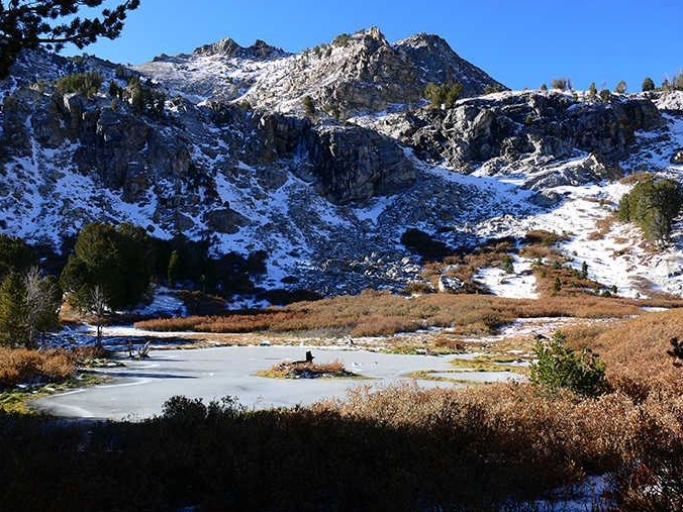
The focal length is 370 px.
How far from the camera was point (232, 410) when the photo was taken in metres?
6.81

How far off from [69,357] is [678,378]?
57.9 ft

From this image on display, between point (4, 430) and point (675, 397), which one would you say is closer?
point (4, 430)

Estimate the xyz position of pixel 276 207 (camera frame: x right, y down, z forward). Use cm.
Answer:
(-1160, -859, 6481)

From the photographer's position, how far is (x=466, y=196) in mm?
67298

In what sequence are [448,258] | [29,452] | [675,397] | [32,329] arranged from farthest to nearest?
1. [448,258]
2. [32,329]
3. [675,397]
4. [29,452]

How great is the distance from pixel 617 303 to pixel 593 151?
53.4m

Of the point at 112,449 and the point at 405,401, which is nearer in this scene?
the point at 112,449

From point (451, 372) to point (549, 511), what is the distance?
10.6m

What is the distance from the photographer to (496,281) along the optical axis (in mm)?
44147

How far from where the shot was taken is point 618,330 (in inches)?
578

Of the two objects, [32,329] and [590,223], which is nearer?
[32,329]

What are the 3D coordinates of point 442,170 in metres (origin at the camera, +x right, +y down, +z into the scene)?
(20.80, -17.83, 77.26)

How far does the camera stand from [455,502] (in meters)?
3.38

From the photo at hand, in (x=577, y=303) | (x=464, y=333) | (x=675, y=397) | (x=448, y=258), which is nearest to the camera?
(x=675, y=397)

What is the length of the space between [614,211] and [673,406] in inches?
2411

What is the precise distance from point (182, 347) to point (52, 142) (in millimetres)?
59406

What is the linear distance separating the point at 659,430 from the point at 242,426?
5514 millimetres

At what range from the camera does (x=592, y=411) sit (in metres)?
5.35

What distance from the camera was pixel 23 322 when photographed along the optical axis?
1530cm

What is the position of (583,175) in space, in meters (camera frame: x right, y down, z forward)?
(42.73, -14.29, 66.65)

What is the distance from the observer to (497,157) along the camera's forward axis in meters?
77.2

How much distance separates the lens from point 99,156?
61.1m
